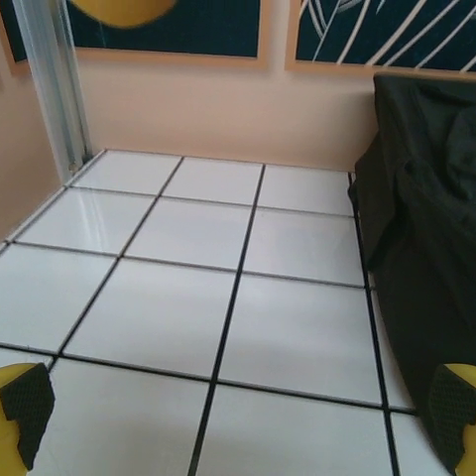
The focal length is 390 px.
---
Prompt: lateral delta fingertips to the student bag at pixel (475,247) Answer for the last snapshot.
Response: right: 10.6 cm

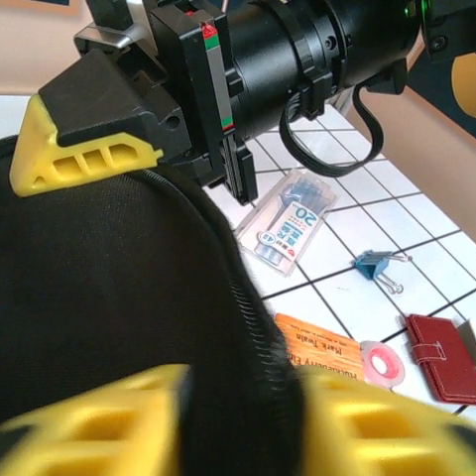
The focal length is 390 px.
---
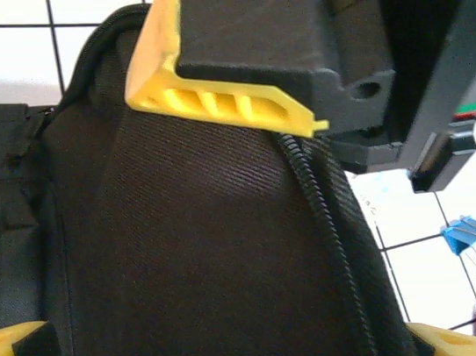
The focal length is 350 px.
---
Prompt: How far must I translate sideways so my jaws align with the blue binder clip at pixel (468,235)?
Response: right: 28.3 cm

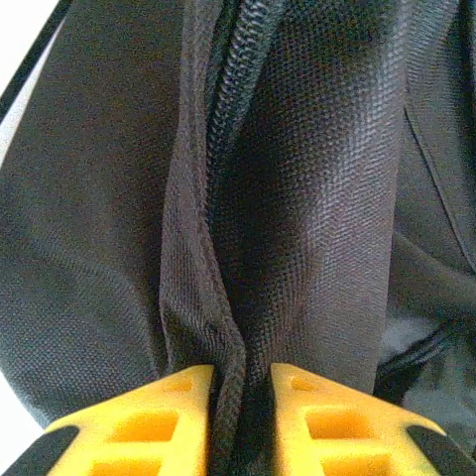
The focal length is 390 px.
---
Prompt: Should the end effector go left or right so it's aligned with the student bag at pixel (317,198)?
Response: right

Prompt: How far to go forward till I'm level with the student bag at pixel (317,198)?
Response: 1.4 cm

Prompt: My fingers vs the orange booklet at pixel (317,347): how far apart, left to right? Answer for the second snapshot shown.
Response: right: 7.8 cm

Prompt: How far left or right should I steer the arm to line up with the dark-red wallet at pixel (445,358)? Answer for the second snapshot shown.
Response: right: 23.8 cm

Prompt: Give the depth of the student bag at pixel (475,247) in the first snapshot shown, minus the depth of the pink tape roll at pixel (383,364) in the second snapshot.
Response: -25.3 cm

